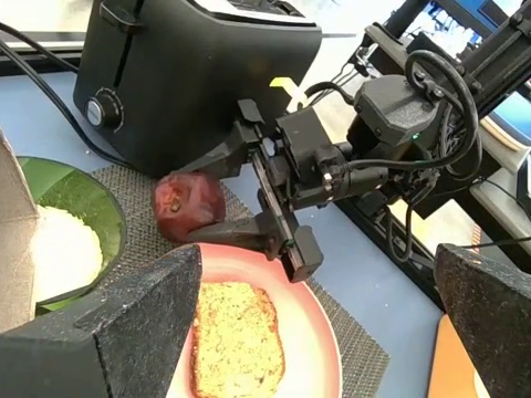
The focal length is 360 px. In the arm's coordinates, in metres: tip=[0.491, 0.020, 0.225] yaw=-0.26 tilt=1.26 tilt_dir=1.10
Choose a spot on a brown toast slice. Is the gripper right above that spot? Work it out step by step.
Brown toast slice: at (237, 348)
Spot straight below the gripper: below the image
Offset right in the image ≈ 0.067 m
Offset up in the image ≈ 0.073 m
Image right, in the arm's axes = (cos(yaw), sin(yaw)) = (cos(-0.26), sin(-0.26)) = (0.966, -0.257)
Image up, in the arm's axes = (-sin(yaw), cos(yaw)) = (0.257, 0.966)
Move = offset right × image right + offset up × image up = 0.067 × (0.966, -0.257) + 0.073 × (0.257, 0.966) = (0.083, 0.053) m
Goal = tip + move = (0.491, 0.020) + (0.083, 0.053) = (0.574, 0.073) m
Distance to move = √(0.083² + 0.053²) = 0.098 m
Lined up (within 0.02 m)? 0.098 ≥ 0.02, so no
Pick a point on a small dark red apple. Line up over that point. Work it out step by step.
Small dark red apple: at (188, 198)
Spot straight below the gripper: below the image
Offset right in the image ≈ -0.020 m
Offset up in the image ≈ 0.156 m
Image right, in the arm's axes = (cos(yaw), sin(yaw)) = (cos(-0.26), sin(-0.26)) = (0.966, -0.257)
Image up, in the arm's axes = (-sin(yaw), cos(yaw)) = (0.257, 0.966)
Move = offset right × image right + offset up × image up = -0.020 × (0.966, -0.257) + 0.156 × (0.257, 0.966) = (0.021, 0.156) m
Goal = tip + move = (0.491, 0.020) + (0.021, 0.156) = (0.512, 0.176) m
Distance to move = √(0.021² + 0.156²) = 0.157 m
Lined up already (within 0.02 m)? 0.157 ≥ 0.02, so no
